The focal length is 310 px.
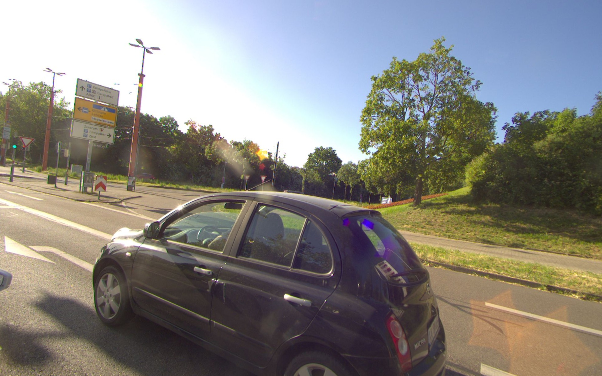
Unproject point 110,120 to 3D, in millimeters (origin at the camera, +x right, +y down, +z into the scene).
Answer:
(-11787, -4513, 19021)

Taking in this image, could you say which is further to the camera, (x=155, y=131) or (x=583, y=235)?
(x=155, y=131)

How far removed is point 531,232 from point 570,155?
19.0ft

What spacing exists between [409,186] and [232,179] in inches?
1764

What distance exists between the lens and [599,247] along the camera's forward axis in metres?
13.5

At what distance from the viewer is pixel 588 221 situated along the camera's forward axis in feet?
51.3

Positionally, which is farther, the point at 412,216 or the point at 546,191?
the point at 412,216

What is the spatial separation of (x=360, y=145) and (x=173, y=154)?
5986 cm

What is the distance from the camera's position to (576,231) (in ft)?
49.4

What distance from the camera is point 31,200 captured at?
12900mm

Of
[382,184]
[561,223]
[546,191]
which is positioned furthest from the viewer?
[382,184]

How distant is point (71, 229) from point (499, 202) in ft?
71.8

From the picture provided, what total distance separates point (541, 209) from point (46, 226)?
22.4m

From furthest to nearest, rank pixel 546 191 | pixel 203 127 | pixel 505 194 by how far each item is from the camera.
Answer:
pixel 203 127 > pixel 505 194 > pixel 546 191

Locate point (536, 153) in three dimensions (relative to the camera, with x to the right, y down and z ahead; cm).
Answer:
(1401, -249, 1853)

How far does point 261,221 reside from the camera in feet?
8.43

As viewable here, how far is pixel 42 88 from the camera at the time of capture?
6674 cm

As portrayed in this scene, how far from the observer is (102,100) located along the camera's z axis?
18569mm

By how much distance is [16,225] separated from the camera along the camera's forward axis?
7.29 meters

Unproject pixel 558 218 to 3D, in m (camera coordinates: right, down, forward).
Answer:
(13.63, 1.14, 16.47)

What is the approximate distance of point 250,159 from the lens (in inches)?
1798

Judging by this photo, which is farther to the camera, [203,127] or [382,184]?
[203,127]

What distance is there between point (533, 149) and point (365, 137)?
995cm
